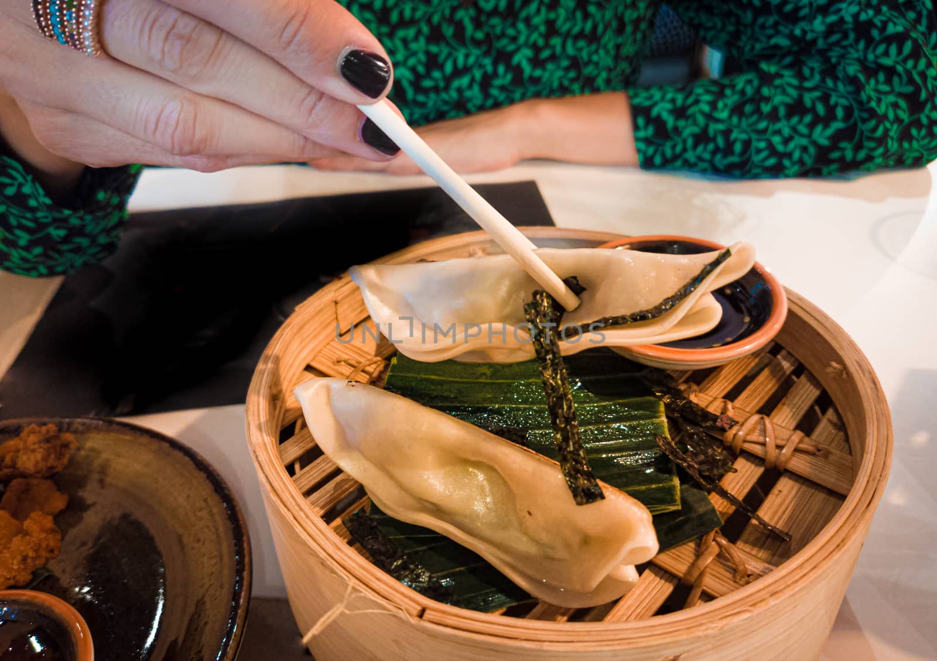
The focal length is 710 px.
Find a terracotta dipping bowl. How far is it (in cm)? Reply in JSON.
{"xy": [735, 324], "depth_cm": 22.8}
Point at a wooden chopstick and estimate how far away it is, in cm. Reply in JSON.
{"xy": [471, 201], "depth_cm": 19.2}
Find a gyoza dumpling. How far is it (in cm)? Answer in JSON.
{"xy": [502, 292], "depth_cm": 23.4}
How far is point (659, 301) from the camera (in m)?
0.22
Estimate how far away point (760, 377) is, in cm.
23.0
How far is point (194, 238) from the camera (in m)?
0.32
